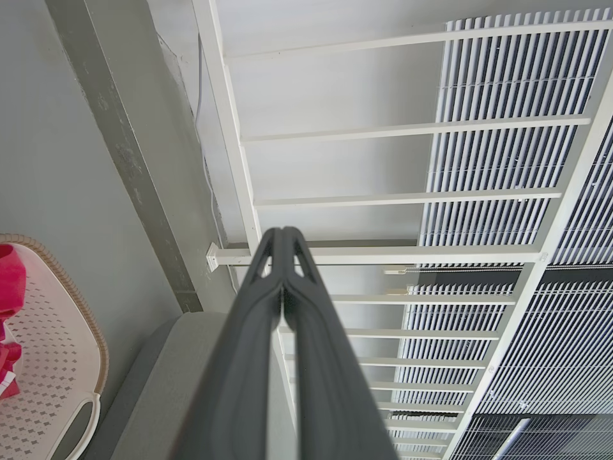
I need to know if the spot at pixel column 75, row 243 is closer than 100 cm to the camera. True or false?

True.

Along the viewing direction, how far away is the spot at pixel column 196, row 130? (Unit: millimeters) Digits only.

922

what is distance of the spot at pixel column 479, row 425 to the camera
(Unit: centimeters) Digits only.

166.1

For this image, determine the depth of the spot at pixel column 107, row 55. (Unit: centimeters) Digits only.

53.1

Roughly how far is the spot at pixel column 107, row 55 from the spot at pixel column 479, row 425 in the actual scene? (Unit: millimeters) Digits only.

2135

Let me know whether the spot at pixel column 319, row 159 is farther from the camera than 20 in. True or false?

True.

